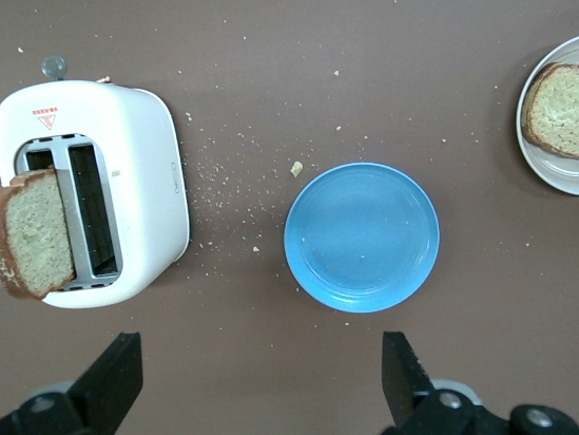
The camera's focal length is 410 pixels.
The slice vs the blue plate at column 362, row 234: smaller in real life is the slice.
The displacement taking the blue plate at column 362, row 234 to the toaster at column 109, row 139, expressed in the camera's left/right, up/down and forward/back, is 26.4 centimetres left, 10.8 centimetres up and 16.6 centimetres back.
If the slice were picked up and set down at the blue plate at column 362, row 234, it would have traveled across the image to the right.
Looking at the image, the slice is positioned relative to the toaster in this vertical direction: down.
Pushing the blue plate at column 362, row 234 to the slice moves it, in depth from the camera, closer
